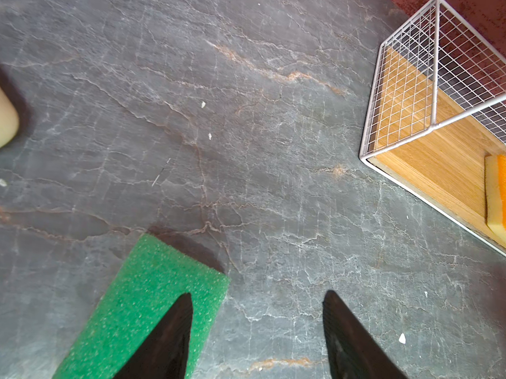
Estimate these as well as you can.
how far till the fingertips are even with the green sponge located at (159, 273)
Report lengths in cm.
about 4.3 cm

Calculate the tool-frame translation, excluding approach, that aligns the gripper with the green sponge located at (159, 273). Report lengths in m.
left by 0.061 m and down by 0.030 m

